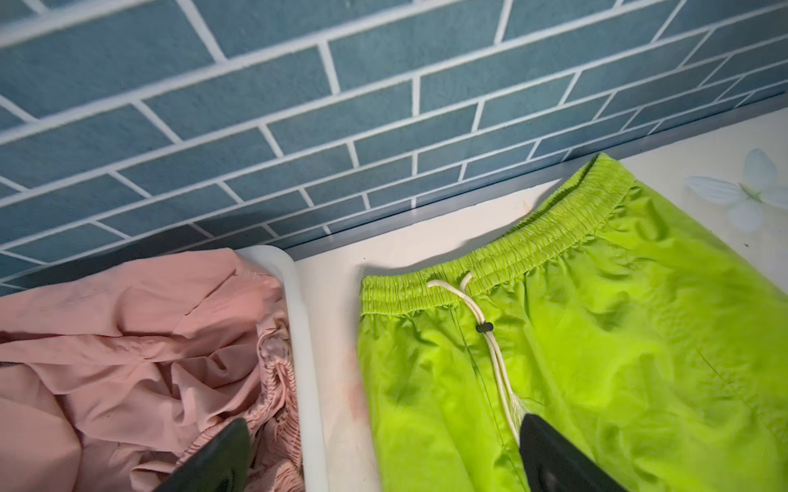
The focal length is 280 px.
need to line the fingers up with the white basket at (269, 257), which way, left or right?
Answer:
With respect to the fingers, the white basket at (269, 257) is located on the left.
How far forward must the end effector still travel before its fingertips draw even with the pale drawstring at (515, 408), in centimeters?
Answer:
The forward offset of the pale drawstring at (515, 408) from the gripper's fingertips along the gripper's axis is 11 cm.
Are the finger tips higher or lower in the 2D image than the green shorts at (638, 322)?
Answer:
The finger tips are lower in the 2D image.
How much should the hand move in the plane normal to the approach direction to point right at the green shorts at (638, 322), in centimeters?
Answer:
Aligning the claw with the green shorts at (638, 322) in the tool frame takes 26 cm right and 8 cm down.
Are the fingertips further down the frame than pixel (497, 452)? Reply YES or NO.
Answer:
NO.
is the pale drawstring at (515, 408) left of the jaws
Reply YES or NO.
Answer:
NO.
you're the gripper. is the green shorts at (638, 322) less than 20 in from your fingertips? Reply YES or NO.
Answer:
YES.
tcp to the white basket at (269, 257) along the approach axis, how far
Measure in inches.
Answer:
The approach-axis offset between the TCP and the white basket at (269, 257) is 7 in.
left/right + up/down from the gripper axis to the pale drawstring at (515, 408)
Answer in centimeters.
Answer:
To line the gripper up with the pale drawstring at (515, 408) in its own frame, it should move 13 cm right and 14 cm down.
